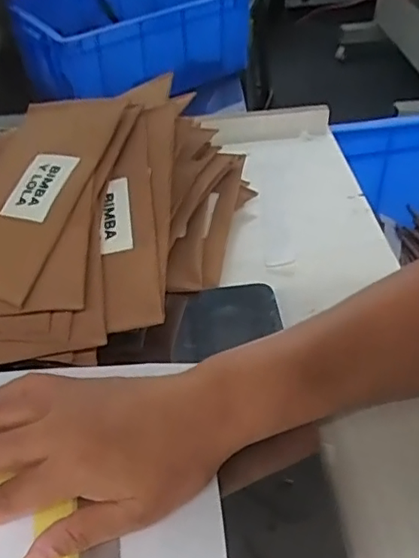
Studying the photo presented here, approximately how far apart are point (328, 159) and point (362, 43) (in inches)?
87.28

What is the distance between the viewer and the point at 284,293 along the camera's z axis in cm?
46.3

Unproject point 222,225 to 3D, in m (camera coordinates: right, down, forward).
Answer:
(0.011, -0.047, 0.522)

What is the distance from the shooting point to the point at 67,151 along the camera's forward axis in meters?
0.441

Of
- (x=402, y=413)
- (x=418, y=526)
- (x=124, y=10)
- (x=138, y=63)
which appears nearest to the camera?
(x=418, y=526)

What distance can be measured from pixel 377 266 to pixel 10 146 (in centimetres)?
31.8

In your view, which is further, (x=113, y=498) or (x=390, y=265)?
(x=390, y=265)

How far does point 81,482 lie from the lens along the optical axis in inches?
11.28

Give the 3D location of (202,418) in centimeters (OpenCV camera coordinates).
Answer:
(-0.4, 7.6, 30.8)

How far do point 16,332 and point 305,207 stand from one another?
297 millimetres

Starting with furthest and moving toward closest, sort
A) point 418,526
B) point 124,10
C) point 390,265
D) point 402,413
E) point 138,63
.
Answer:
point 124,10 > point 138,63 > point 390,265 > point 402,413 > point 418,526

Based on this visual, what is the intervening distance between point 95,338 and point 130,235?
0.262 ft

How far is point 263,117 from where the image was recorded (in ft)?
2.120

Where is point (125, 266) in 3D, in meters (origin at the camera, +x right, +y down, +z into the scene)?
(-0.059, -0.008, 0.403)

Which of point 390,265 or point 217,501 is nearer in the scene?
point 217,501

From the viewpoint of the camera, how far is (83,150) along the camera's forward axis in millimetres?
435

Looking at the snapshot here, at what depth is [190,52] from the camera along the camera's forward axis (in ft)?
4.910

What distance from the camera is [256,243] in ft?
1.725

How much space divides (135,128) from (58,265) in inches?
5.27

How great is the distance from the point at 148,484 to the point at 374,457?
14.7cm

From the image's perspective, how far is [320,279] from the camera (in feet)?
1.593

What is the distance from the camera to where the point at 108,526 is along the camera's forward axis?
11.23 inches

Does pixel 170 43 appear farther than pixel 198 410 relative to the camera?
Yes
